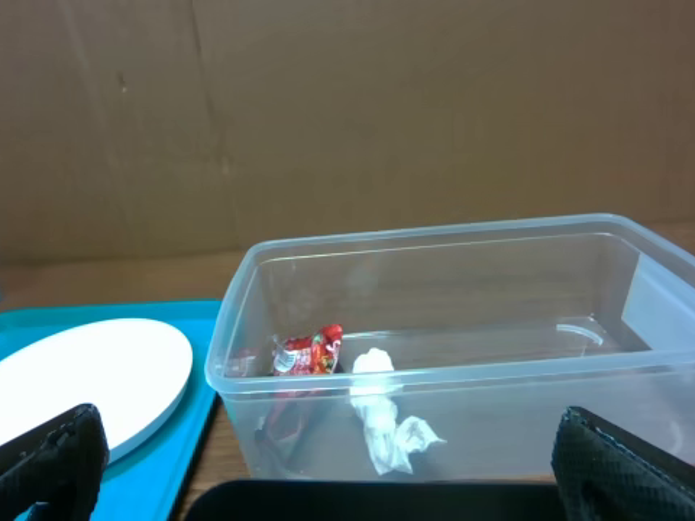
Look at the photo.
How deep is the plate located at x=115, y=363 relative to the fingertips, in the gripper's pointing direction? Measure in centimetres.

27.3 cm.

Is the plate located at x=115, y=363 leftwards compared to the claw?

Yes.

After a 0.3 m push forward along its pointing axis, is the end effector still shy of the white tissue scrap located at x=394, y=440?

No.

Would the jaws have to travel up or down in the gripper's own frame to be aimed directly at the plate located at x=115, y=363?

Down.

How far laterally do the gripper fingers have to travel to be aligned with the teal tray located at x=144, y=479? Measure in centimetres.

12.4 cm left.

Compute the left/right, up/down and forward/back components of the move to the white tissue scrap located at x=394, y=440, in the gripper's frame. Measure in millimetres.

39 mm right, 144 mm down, 138 mm forward.

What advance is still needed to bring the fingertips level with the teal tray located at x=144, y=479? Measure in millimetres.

151 mm.

